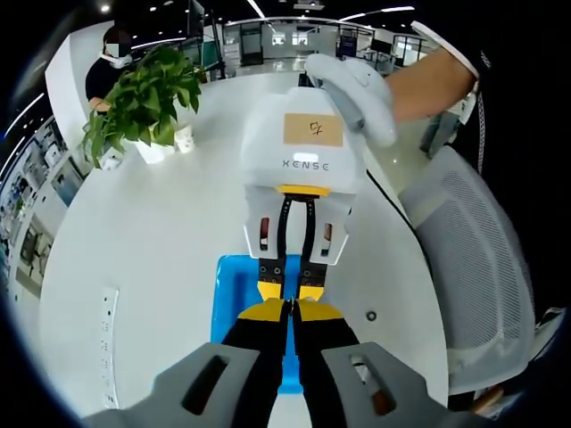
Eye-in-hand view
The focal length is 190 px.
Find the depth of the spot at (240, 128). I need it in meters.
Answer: 0.541 meters
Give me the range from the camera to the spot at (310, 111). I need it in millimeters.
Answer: 76 millimeters
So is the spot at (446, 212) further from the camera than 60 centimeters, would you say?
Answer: no
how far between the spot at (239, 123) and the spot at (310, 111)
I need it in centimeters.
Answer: 58.5 centimeters
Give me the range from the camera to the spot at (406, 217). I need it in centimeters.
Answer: 32.1 centimeters
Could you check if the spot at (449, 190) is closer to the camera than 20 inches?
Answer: yes
